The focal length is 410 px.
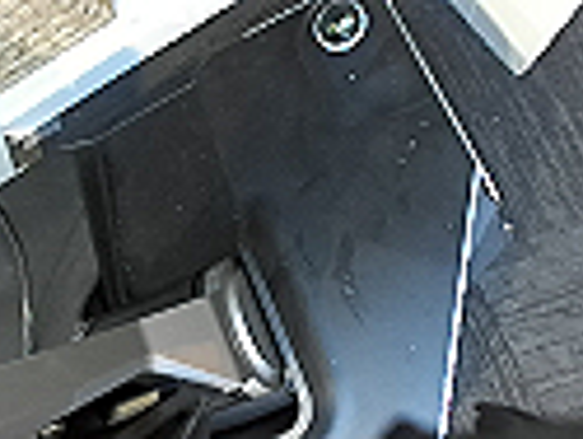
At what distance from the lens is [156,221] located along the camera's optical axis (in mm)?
500

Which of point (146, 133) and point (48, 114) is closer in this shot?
point (146, 133)

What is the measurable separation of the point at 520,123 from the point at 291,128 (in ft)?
1.346

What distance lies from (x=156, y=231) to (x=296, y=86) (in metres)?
0.240

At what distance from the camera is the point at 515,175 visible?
638 millimetres

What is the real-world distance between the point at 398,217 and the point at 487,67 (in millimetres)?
413

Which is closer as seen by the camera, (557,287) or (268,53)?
(268,53)

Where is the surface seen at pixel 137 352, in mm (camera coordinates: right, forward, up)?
(-94, 244, -81)

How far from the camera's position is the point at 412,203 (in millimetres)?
392

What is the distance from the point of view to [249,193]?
439mm

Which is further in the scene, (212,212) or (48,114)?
(48,114)

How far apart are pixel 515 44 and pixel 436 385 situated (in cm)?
44.5

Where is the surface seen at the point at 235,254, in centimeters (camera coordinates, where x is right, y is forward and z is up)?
(-6.3, 45.6, -4.0)

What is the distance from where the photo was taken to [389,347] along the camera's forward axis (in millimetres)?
378

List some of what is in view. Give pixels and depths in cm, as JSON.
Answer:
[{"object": "dark carpet", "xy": [580, 235], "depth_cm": 61.3}]

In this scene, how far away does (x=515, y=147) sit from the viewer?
64.1 cm

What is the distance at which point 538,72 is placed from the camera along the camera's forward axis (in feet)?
2.110

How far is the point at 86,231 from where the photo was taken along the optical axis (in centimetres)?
49.2
